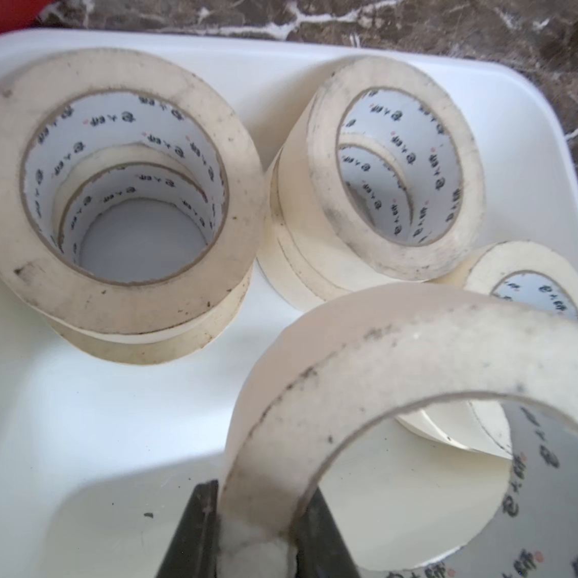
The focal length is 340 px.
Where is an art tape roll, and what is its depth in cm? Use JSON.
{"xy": [107, 128], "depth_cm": 16.2}
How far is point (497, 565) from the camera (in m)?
0.108
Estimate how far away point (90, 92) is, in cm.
14.2
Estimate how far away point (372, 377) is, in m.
0.071
